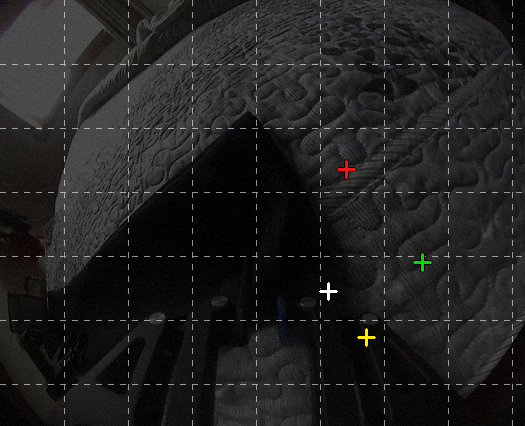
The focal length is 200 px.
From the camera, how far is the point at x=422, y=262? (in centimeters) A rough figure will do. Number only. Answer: 8
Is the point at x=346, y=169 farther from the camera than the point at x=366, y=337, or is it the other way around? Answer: point at x=346, y=169
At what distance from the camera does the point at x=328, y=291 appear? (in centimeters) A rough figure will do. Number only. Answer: 10
